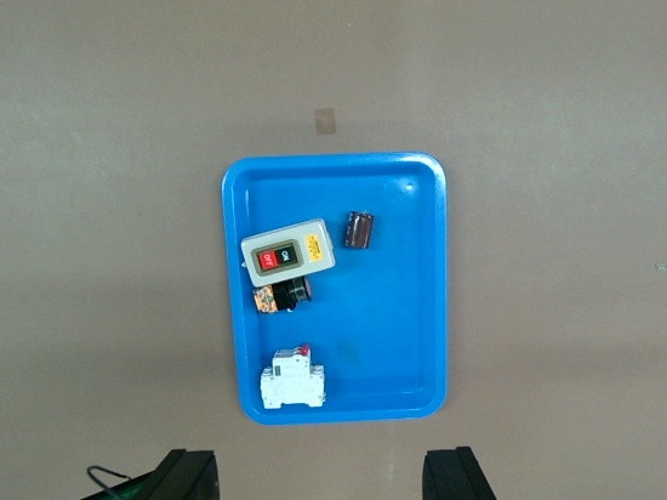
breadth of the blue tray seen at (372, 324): 10.4 inches.
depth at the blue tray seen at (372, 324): 24.2 inches.
